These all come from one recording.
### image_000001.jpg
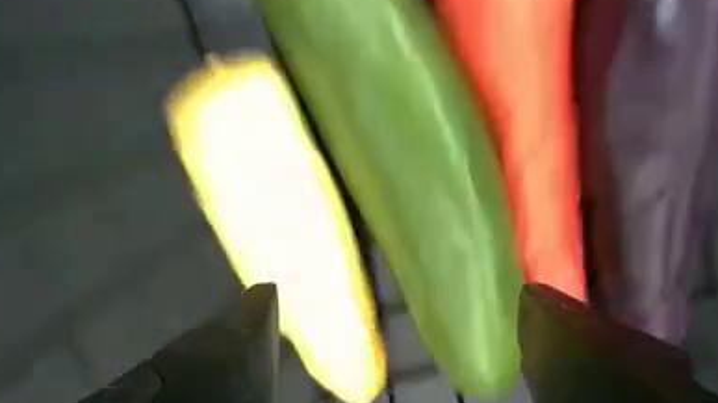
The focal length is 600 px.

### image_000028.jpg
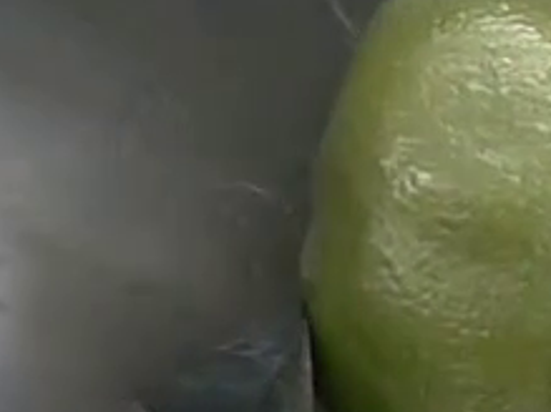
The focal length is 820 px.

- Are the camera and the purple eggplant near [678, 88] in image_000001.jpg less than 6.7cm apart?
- no
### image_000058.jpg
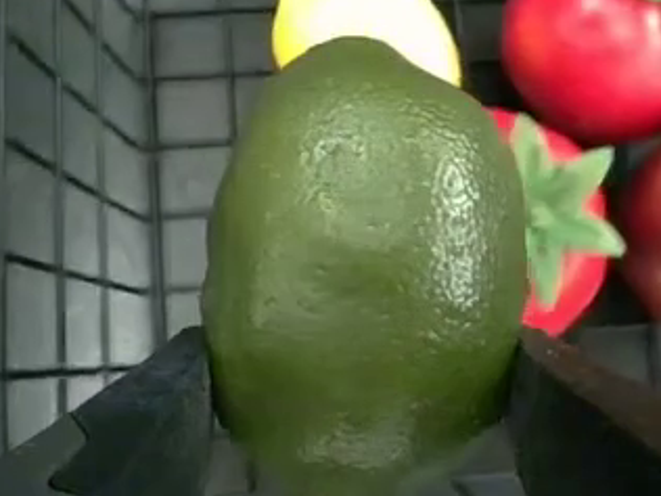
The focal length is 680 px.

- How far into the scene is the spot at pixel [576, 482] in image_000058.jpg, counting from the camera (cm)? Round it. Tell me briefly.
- Roughly 8cm from the viewpoint.
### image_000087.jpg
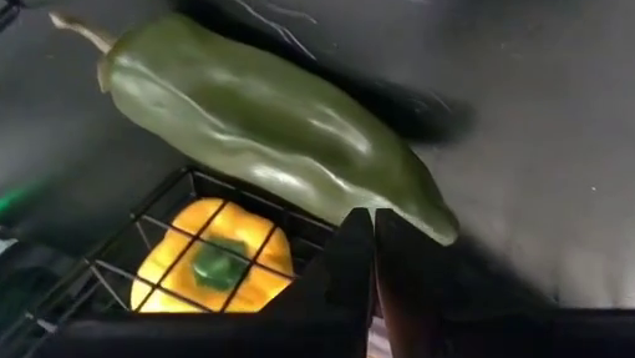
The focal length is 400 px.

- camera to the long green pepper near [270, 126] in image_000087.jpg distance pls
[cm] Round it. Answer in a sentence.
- Its depth is about 13cm.
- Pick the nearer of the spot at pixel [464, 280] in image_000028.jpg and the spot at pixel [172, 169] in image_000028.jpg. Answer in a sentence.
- It's the spot at pixel [464, 280] in image_000028.jpg.
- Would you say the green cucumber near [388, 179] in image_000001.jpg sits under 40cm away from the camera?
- yes
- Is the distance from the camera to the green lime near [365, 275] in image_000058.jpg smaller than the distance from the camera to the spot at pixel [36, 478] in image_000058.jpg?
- no
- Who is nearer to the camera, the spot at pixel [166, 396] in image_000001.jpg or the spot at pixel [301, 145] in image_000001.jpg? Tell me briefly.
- The spot at pixel [166, 396] in image_000001.jpg, I think.
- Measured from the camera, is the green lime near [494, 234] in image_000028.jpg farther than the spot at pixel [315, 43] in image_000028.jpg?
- no
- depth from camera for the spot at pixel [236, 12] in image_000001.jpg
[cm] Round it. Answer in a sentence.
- The depth is 20cm.
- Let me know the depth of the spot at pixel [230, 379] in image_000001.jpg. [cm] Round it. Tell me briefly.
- About 7cm from the camera.
